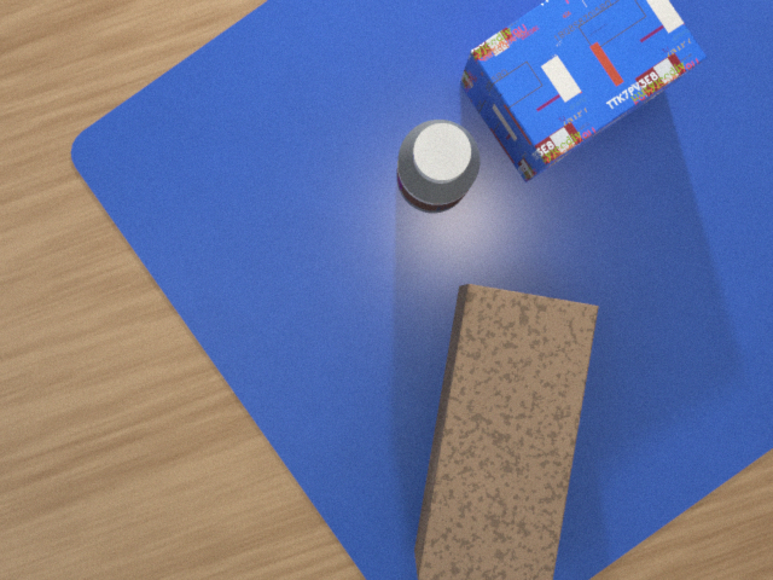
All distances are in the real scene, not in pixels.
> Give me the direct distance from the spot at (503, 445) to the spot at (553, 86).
approx. 20 centimetres
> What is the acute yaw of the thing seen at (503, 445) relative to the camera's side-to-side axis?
approx. 80°
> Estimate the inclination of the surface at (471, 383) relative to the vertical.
approx. 90°
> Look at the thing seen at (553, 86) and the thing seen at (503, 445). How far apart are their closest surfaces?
approx. 7 centimetres
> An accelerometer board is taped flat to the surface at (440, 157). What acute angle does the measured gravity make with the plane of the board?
approx. 90°
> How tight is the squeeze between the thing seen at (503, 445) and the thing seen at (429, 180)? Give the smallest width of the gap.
approx. 5 centimetres
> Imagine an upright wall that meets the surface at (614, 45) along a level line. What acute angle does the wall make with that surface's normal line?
approx. 0°
